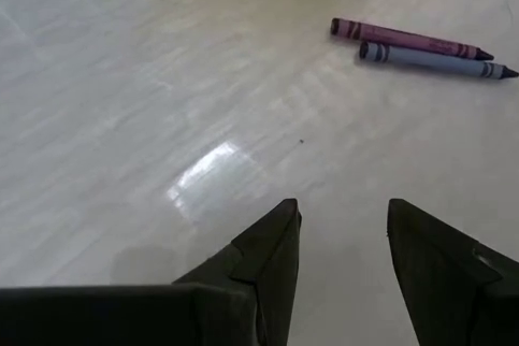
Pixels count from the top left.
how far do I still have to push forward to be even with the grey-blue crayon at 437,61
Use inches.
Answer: 3.6 in
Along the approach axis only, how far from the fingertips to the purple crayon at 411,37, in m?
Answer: 0.093 m
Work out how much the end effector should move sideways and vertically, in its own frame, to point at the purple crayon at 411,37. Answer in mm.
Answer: right: 41 mm, up: 52 mm
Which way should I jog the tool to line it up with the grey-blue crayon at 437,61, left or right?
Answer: right
